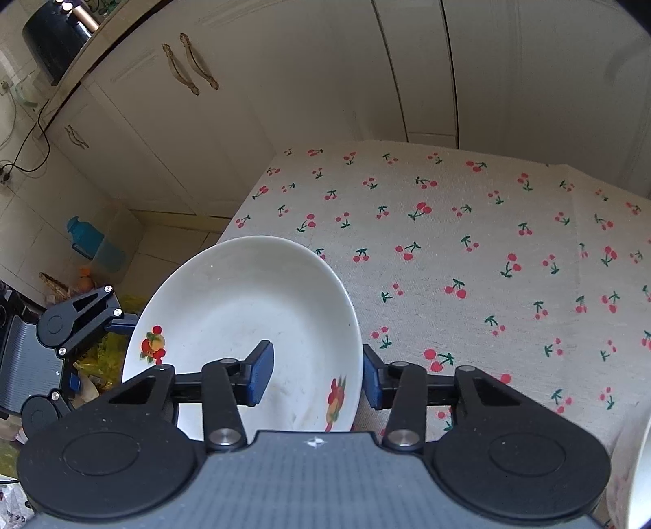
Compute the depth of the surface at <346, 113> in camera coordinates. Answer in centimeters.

45.7 centimeters.

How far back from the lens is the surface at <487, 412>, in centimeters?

It's roughly 6.2 centimeters from the lens.

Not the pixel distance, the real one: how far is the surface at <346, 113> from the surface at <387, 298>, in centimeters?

It's about 39.8 centimeters.

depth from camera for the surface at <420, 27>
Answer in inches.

10.6 inches from the camera.

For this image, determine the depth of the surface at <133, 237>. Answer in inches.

Estimated at 52.3 inches.

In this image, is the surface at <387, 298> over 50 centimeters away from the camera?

no

